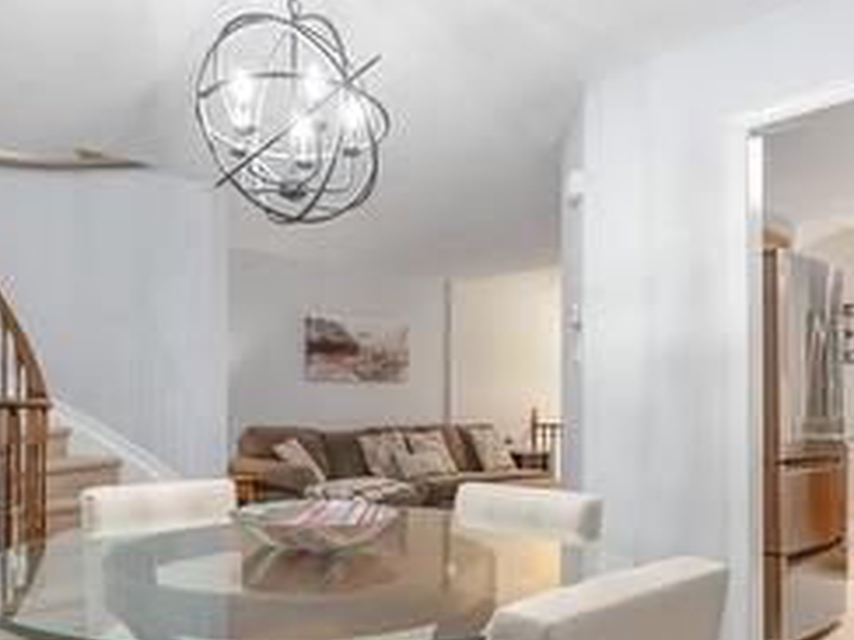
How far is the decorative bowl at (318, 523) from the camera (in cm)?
181.7
